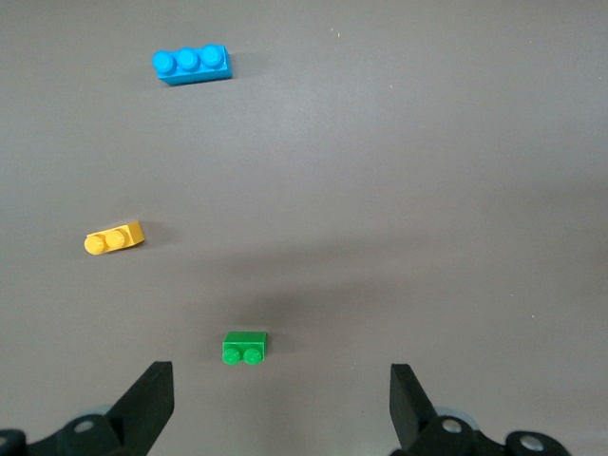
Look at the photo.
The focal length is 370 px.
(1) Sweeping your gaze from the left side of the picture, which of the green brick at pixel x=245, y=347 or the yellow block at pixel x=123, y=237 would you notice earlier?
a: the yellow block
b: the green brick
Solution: a: the yellow block
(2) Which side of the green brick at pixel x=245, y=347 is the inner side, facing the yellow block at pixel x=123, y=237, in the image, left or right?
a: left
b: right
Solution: a: left
